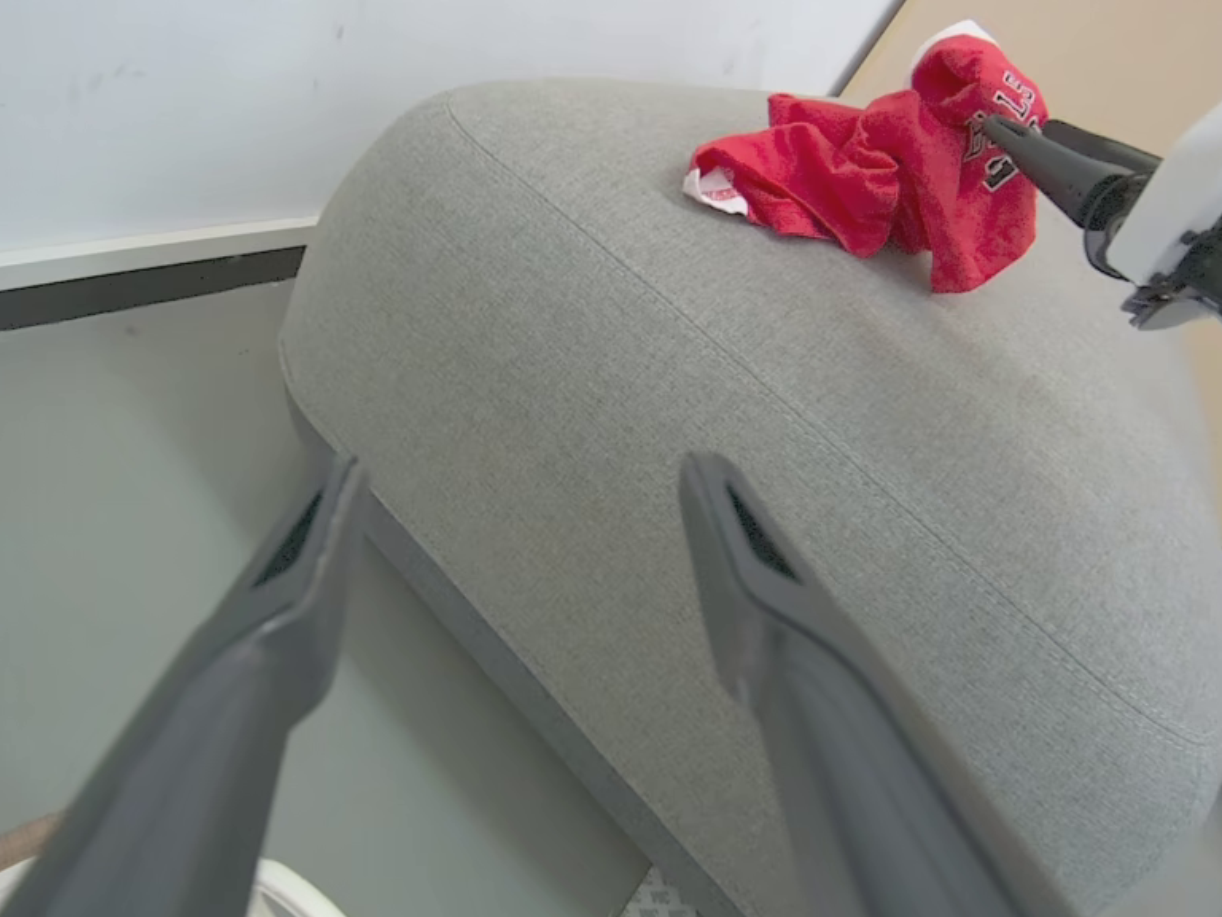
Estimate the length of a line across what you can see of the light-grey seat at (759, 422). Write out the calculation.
Actual size: about 50.6 cm
Edges: (470, 88), (1148, 870)
Size in the image = sqrt((1148 - 470)^2 + (870 - 88)^2) = 1035 px
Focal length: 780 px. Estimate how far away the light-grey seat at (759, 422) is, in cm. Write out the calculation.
Distance from the camera = focal length * actual size / size in the image = 780 * 50.6 / 1035 = 38.1 cm
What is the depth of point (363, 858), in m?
0.45
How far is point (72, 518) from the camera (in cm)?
52.4
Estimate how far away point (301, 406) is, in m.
0.53
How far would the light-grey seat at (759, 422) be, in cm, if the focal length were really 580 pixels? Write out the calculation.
Distance from the camera = focal length * actual size / size in the image = 580 * 50.6 / 1035 = 28.4 cm
